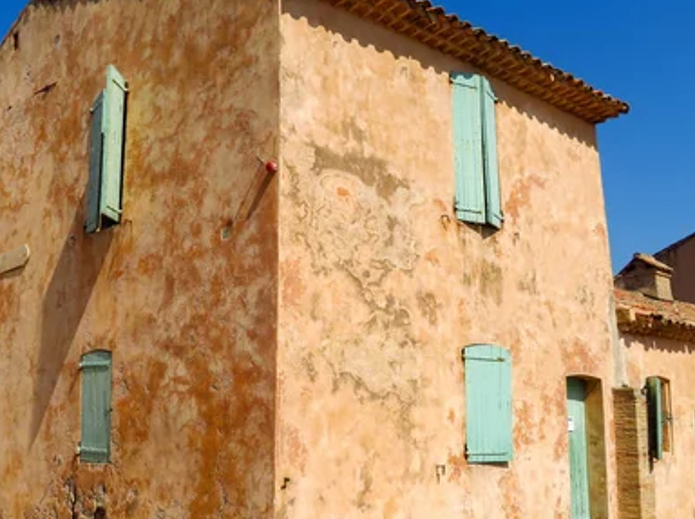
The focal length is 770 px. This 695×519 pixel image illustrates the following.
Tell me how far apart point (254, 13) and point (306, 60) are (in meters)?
0.74

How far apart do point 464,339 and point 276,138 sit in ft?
10.3

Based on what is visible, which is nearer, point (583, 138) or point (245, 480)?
point (245, 480)

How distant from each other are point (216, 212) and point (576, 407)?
5803 mm

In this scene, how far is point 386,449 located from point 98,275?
12.7ft

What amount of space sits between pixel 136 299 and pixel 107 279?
2.06 feet

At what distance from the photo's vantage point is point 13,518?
9.37 meters

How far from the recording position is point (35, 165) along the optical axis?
1025 centimetres

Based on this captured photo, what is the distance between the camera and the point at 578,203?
10821 mm

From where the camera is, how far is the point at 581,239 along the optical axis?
10.8 metres

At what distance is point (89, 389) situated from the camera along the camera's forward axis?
336 inches

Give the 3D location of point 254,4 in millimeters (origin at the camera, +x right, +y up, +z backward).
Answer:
(-943, 2567, -7738)

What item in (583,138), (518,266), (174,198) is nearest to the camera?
(174,198)

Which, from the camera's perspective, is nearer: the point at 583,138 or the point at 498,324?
the point at 498,324

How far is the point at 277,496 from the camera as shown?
6.56 metres

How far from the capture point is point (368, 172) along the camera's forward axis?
7.97 metres

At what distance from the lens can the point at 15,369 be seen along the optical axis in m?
9.80

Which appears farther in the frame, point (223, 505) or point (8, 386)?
point (8, 386)

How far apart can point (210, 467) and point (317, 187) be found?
2873mm

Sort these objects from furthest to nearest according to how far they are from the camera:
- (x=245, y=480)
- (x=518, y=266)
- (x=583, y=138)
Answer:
(x=583, y=138) > (x=518, y=266) > (x=245, y=480)

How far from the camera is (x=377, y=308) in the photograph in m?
7.76

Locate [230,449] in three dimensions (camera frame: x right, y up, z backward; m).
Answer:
(-1.08, -1.76, -6.98)

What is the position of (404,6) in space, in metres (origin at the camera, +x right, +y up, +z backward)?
(0.59, 2.68, -8.24)
